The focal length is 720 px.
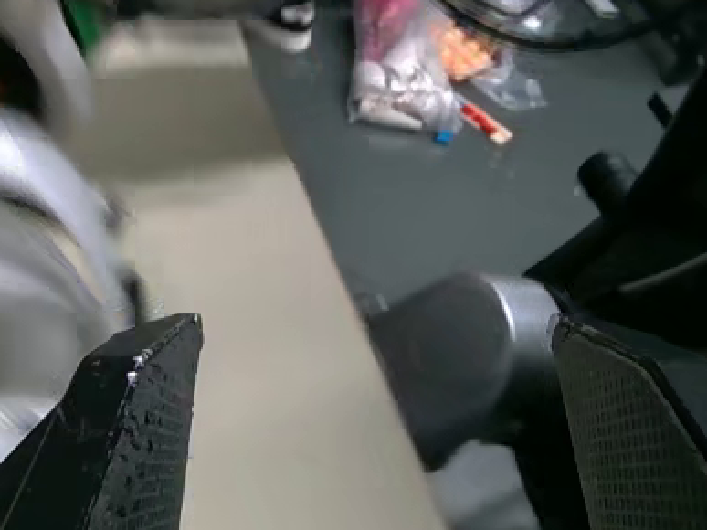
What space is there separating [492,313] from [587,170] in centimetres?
28.4

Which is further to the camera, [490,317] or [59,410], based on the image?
[490,317]

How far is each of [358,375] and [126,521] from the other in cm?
15.2

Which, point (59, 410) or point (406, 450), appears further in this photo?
point (406, 450)

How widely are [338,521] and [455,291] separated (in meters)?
0.240

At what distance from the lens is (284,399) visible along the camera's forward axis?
20.5cm

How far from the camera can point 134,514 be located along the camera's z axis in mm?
69

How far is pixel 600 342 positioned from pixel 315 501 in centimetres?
11.8

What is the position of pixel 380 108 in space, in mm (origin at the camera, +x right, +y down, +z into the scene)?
(52, -303, 1404)

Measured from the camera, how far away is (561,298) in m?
0.410

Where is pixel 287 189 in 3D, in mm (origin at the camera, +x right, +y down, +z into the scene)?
(-24, -28, 261)

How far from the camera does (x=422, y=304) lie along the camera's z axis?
427 mm

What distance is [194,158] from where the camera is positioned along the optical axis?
25.8 cm

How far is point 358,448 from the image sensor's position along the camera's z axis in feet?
0.662

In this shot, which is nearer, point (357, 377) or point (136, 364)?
point (136, 364)

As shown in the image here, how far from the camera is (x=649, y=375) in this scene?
0.254 feet

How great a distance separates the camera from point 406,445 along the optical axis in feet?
0.680

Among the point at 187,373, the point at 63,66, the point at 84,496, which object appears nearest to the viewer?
the point at 84,496

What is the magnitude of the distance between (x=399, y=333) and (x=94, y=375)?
1.188 ft

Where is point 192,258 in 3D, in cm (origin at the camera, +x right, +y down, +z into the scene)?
(-5.2, -0.2, 22.9)

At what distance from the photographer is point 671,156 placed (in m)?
0.551

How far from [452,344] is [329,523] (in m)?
0.224

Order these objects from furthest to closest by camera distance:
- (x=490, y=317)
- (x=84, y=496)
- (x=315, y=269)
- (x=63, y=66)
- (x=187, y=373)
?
(x=490, y=317) > (x=315, y=269) > (x=63, y=66) > (x=187, y=373) > (x=84, y=496)
